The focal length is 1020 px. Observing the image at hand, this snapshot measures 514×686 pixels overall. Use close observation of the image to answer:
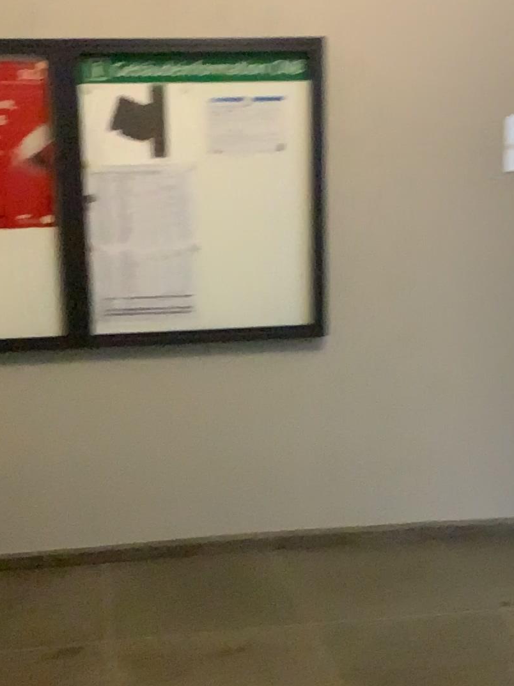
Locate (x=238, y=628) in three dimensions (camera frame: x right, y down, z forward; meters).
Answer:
(-0.06, 0.95, 3.39)

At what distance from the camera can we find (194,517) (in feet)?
13.3

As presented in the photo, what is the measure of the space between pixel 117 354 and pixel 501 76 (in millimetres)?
1830

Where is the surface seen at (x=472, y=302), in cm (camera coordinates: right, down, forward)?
(86, -16, 410)

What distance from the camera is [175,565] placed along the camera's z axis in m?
3.94

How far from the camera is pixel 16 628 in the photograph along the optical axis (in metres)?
3.40

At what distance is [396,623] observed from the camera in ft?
11.1

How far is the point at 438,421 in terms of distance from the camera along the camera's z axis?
4.16 meters

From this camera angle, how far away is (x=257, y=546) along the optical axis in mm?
4105

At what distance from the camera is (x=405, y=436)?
4148mm

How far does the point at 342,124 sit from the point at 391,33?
1.25ft

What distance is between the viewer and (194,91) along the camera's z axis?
3.80 metres

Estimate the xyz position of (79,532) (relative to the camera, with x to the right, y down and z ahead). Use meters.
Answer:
(-0.70, 0.75, 3.99)

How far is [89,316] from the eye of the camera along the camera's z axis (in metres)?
3.86
